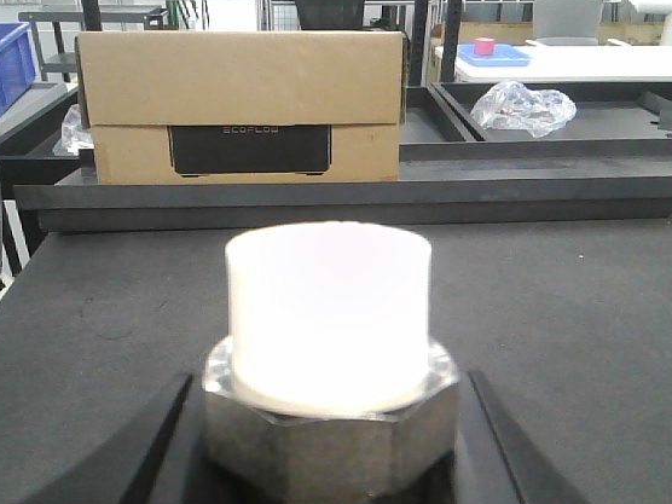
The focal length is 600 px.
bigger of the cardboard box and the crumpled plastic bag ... The cardboard box.
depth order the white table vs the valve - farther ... The white table.
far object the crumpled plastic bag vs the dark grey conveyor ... The crumpled plastic bag.
